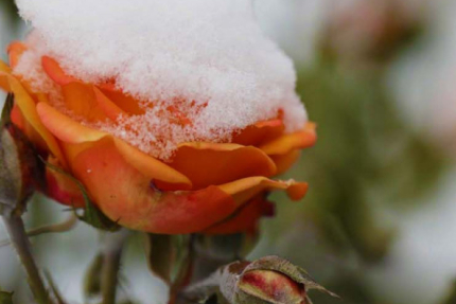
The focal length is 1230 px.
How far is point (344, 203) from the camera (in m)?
0.390
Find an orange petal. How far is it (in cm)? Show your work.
Pixel: (145, 199)
Edge pixels: (73, 167), (220, 220)
Apparent size = sqrt((220 - 73)^2 + (220 - 167)^2) = 156 px
Physical size: about 2.7 cm
Depth = focal length * physical size / apparent size = 1230 * 2.7 / 156 = 21.3 cm
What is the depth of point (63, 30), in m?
0.219
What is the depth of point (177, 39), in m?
0.221
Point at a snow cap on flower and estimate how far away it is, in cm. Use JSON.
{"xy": [151, 35], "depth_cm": 22.0}
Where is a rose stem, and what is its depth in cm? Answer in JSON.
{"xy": [45, 300], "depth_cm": 22.9}
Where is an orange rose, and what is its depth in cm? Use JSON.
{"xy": [140, 175], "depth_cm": 20.7}
